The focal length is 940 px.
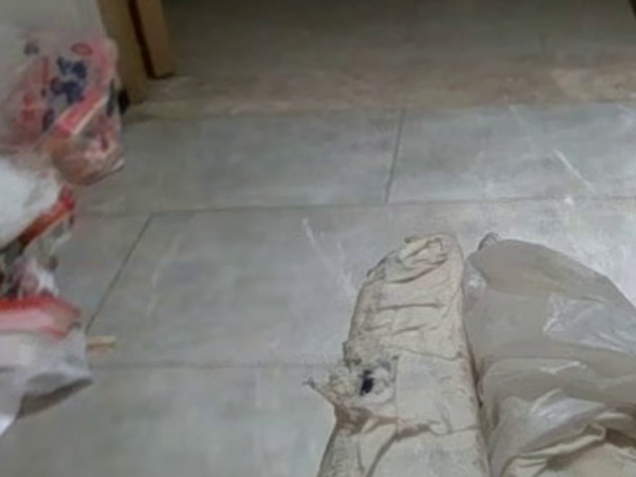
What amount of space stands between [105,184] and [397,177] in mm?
534

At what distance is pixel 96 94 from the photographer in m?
1.736

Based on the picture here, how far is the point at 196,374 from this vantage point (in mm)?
1247

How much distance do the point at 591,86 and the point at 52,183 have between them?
1027 mm

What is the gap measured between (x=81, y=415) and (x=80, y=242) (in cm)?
43.7

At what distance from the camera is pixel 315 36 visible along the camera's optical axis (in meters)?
2.252

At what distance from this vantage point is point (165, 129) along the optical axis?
6.259 ft

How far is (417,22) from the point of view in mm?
2245

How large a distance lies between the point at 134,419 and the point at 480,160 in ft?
2.541

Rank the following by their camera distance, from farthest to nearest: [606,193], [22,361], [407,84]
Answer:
1. [407,84]
2. [606,193]
3. [22,361]

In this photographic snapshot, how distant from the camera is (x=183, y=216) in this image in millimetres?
1603

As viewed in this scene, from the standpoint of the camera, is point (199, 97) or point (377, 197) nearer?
point (377, 197)

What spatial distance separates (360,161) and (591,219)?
0.447 metres

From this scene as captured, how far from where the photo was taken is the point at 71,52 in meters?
1.745

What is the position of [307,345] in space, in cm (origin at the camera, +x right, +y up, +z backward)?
(-1.3, -14.7, -126.2)

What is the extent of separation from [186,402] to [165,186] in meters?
0.596

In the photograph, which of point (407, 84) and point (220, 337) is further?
point (407, 84)

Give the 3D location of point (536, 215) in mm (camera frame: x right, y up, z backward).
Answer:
(344, 34, -1461)

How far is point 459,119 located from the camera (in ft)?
5.834

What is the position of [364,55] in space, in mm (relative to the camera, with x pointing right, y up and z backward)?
(104, 397, -2107)

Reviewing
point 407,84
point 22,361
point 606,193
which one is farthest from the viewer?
point 407,84

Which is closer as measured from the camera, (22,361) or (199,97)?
(22,361)

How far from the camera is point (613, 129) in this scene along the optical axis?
1663 millimetres
